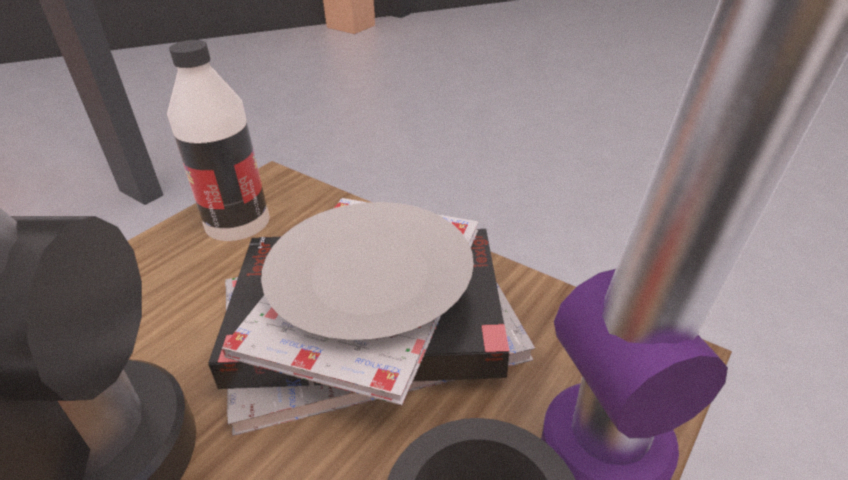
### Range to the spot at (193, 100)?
About 0.477 meters.

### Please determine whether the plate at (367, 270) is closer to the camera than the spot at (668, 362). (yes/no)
No.

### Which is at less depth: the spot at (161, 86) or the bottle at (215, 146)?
The bottle at (215, 146).

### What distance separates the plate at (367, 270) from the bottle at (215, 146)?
About 0.185 meters.

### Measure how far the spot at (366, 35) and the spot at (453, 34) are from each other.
About 0.460 meters.

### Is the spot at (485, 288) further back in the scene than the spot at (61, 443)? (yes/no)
Yes.

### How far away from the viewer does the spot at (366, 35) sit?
About 3.026 meters.

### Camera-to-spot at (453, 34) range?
About 3.000 meters.

